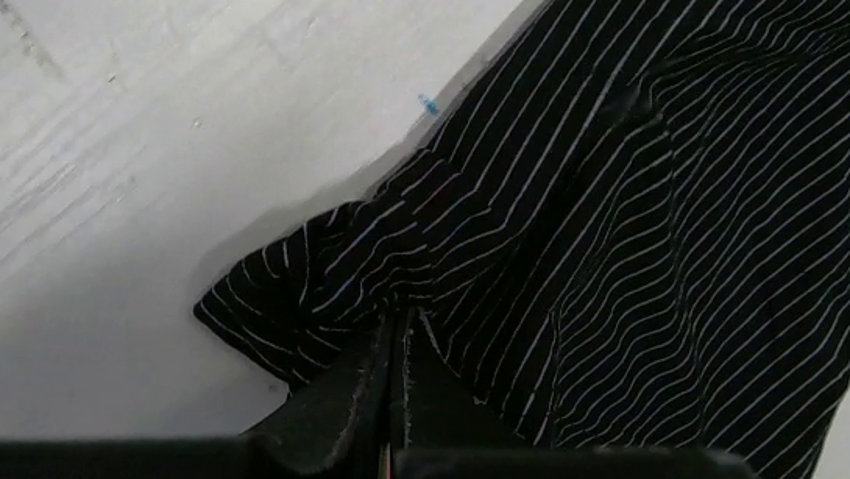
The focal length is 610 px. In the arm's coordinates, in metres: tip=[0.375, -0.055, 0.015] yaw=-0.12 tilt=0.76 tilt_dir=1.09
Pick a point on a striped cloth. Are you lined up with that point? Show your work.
Striped cloth: pixel (654, 241)
Spot straight below the gripper: (400, 316)
Error right in the image: about 0.071 m
Error up in the image: about 0.015 m
Image right, in the arm's axes = (cos(yaw), sin(yaw)) = (cos(-0.12), sin(-0.12)) = (0.993, -0.120)
Image up, in the arm's axes = (-sin(yaw), cos(yaw)) = (0.120, 0.993)
Move = error right * image right + error up * image up = 0.071 * (0.993, -0.120) + 0.015 * (0.120, 0.993) = (0.072, 0.006) m
Target = tip + move = (0.375, -0.055) + (0.072, 0.006) = (0.447, -0.049) m
Length of the move = sqrt(0.072^2 + 0.006^2) = 0.072 m
Lined up (within 0.02 m)? 0.072 >= 0.02, so no
